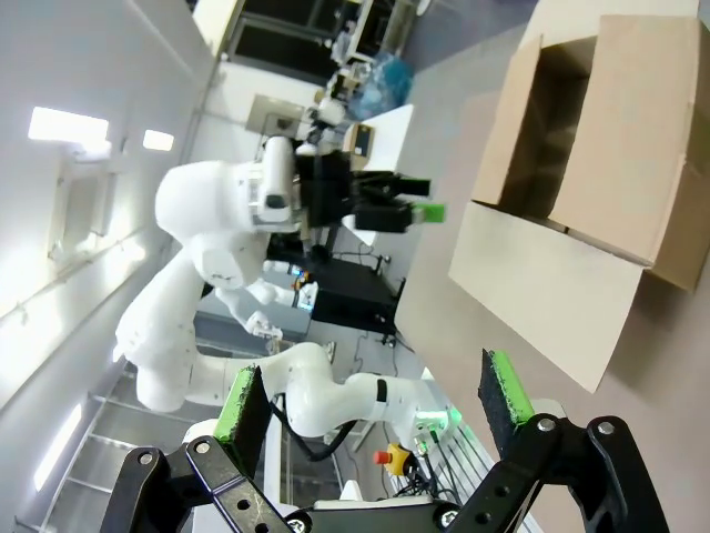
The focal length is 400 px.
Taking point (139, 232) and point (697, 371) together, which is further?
point (139, 232)

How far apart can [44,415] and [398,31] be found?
17.483ft

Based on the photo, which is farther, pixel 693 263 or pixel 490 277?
pixel 490 277

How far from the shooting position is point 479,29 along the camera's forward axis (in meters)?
2.593

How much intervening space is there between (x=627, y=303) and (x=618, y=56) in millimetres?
242

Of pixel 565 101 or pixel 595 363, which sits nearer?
pixel 595 363

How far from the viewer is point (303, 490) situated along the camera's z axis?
3.260m

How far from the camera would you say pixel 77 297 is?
8.784ft

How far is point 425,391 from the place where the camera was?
924 mm

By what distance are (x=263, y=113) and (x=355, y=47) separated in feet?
5.089

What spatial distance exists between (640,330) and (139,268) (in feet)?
15.212

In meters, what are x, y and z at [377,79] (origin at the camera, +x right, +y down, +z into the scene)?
(0.224, -1.967, 3.803)

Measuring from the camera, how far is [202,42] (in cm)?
417.8

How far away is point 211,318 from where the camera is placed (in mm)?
4756

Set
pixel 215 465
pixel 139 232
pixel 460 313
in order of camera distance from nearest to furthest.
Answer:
pixel 215 465 → pixel 460 313 → pixel 139 232

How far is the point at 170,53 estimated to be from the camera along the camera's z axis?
3.381m

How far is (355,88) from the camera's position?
4.431 meters

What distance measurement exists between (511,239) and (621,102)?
22.4cm

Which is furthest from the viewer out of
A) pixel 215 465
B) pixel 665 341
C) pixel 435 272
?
pixel 435 272

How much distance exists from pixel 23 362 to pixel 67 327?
25.23 inches

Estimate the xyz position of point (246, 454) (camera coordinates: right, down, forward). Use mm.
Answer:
(-34, 56, 115)

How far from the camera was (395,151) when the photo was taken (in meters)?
1.581

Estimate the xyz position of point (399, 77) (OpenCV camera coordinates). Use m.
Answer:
(0.453, -2.008, 3.817)
